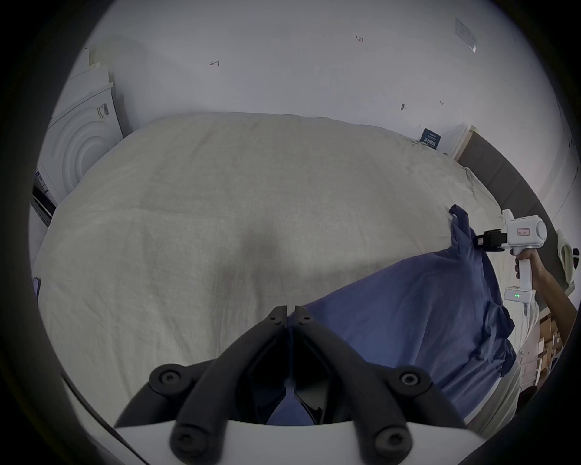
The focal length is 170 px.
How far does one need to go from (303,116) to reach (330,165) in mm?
554

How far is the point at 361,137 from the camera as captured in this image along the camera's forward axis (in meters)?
0.581

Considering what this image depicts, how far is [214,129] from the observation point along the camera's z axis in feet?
1.586

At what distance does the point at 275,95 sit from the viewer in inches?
25.65

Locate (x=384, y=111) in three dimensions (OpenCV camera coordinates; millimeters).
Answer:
(508, -660, 690)

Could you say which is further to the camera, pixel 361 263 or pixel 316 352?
pixel 361 263

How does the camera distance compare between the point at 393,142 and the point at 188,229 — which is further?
the point at 393,142

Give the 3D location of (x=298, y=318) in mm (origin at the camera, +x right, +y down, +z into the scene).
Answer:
(4, 49, 91)

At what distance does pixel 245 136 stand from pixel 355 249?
17.14 inches

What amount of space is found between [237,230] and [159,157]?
1.184 feet

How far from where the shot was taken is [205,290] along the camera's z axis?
18.8 cm

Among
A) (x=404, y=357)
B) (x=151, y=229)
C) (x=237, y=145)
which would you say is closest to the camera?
(x=404, y=357)

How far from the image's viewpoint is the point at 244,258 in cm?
22.0

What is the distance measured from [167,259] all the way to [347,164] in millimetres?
435

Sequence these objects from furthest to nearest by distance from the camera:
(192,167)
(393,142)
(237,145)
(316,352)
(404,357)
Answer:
(393,142), (237,145), (192,167), (404,357), (316,352)

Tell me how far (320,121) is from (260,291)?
2.402ft

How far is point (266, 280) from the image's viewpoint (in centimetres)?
20.7

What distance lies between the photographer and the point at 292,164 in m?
0.370

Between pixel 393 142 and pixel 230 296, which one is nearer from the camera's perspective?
pixel 230 296

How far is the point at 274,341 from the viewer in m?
0.074

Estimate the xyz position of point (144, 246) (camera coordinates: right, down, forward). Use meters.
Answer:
(-0.228, 0.021, 0.203)

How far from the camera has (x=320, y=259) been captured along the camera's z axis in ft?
0.767

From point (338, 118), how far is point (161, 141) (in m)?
0.814
